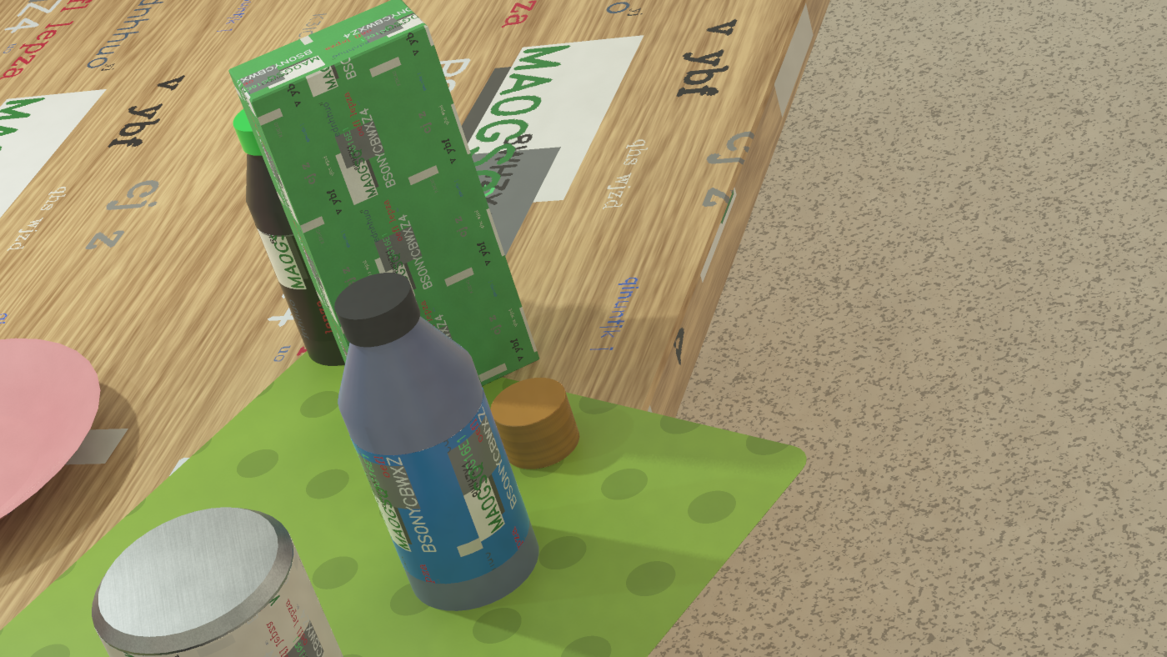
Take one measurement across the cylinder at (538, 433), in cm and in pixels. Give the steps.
True size ≈ 4.0 cm
Opposite edges: (521, 381), (549, 465)
Size in pixels = sqrt((549 - 521)^2 + (465 - 381)^2) = 89 px
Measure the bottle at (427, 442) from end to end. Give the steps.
True size ≈ 14.4 cm
Opposite edges: (365, 277), (488, 604)
Size in pixels = sqrt((488 - 365)^2 + (604 - 277)^2) = 349 px
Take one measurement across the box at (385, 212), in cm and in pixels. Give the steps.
True size ≈ 8.3 cm
Opposite edges: (299, 247), (477, 176)
Size in pixels = sqrt((477 - 299)^2 + (247 - 176)^2) = 192 px
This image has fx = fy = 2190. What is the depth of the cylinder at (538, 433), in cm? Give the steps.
Distance = focal length * true size / size in pixels = 2190 * 4.0 / 89 = 98.4 cm
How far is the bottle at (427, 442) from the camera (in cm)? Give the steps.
Distance = focal length * true size / size in pixels = 2190 * 14.4 / 349 = 90.4 cm
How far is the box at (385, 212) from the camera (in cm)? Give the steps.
Distance = focal length * true size / size in pixels = 2190 * 8.3 / 192 = 94.7 cm
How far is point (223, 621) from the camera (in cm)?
73.9
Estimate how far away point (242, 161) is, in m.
1.255
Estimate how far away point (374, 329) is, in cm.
81.9
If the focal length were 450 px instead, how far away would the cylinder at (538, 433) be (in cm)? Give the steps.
Distance = focal length * true size / size in pixels = 450 * 4.0 / 89 = 20.2 cm
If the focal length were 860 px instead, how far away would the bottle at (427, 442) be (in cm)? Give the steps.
Distance = focal length * true size / size in pixels = 860 * 14.4 / 349 = 35.5 cm
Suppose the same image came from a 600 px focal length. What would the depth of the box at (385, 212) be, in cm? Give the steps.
Distance = focal length * true size / size in pixels = 600 * 8.3 / 192 = 25.9 cm
